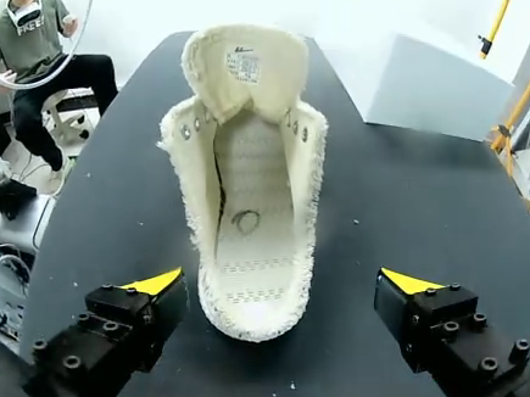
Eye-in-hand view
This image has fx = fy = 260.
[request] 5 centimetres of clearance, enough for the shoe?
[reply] No.
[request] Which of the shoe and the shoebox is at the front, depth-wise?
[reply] shoe
